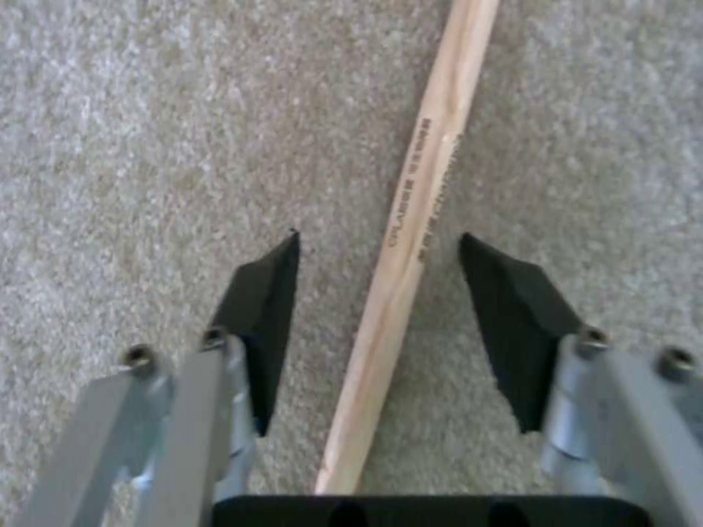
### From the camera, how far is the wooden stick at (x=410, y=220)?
114 mm

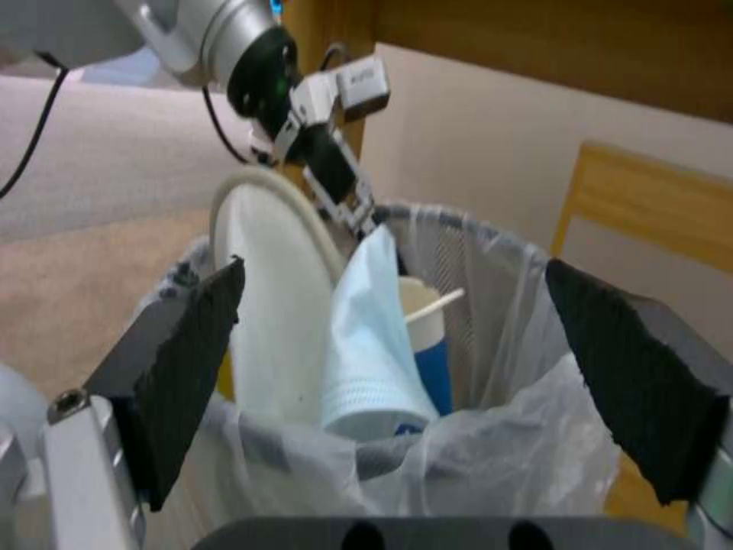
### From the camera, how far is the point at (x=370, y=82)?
290 mm

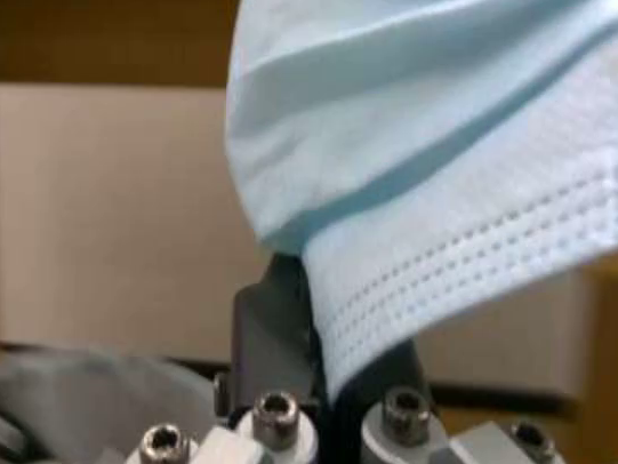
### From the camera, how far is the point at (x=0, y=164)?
1273 mm

